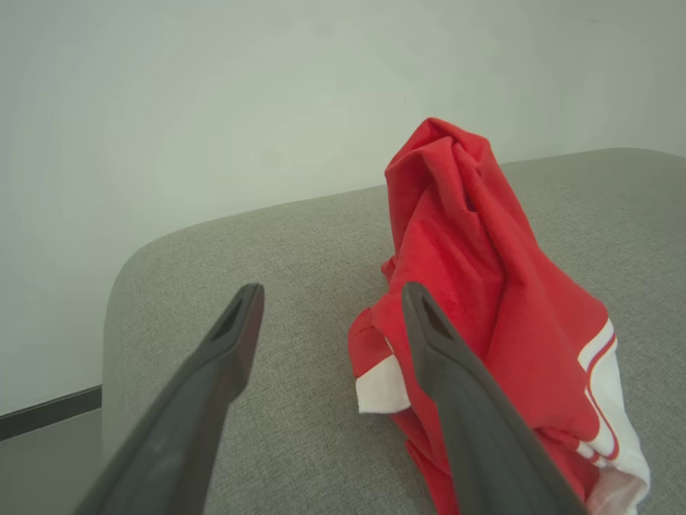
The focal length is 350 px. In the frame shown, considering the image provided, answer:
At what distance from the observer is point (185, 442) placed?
6.0 centimetres

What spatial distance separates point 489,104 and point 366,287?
1.468 ft

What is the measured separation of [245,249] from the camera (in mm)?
328

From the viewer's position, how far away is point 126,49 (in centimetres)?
35.9

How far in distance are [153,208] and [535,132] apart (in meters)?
0.631

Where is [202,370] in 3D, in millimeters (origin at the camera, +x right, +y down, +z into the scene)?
(-30, 24, 74)

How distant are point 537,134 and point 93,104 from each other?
2.184 feet

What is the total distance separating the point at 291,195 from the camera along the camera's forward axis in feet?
1.684

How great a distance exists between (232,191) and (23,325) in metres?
0.335

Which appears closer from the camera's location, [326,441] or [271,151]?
[326,441]

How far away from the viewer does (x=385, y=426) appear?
179mm

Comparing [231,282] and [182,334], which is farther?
[231,282]

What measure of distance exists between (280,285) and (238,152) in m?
0.248

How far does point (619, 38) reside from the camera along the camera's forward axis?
0.590 metres

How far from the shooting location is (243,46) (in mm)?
397

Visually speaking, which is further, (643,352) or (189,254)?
(189,254)

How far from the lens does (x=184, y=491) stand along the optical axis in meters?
0.058

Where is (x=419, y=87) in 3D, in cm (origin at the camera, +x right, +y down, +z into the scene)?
(10.7, -23.5, 50.1)

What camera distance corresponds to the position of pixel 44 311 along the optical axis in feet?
1.508

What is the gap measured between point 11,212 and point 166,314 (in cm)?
28.4

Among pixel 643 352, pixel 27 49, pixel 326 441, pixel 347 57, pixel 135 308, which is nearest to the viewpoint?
pixel 326 441

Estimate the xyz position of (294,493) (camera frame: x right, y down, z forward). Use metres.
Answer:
(-0.023, 0.112, 0.157)

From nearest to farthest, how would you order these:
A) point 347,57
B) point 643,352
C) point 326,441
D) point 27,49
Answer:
point 326,441 < point 643,352 < point 27,49 < point 347,57
